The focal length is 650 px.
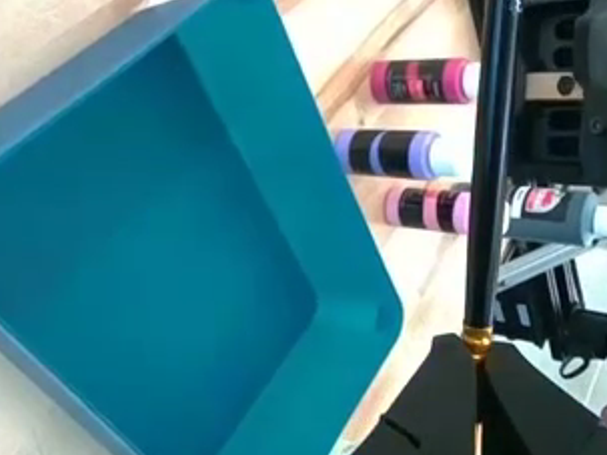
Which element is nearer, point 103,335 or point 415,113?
point 103,335

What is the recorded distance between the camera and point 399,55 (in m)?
0.53

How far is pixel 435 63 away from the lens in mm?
473

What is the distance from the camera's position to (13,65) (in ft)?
0.99

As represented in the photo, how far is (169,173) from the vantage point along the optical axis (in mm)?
367

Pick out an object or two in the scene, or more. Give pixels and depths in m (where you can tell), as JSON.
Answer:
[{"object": "gold band", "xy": [471, 339]}, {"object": "thin dark brush", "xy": [491, 109], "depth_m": 0.091}]

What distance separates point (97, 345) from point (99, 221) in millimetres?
63

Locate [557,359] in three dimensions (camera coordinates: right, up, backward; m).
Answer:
(0.383, -0.199, -0.925)

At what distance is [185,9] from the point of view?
11.80 inches

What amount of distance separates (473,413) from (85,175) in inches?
11.26

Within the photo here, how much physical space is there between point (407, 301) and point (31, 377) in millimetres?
341

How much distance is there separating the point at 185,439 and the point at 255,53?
8.87 inches

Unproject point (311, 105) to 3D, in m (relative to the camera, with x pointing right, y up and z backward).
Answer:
(0.006, 0.065, -0.352)

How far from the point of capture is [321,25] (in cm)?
45.1

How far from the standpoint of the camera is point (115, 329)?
35.2cm

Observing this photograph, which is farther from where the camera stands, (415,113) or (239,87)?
(415,113)

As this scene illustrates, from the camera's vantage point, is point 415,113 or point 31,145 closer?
point 31,145

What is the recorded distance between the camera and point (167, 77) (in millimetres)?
359
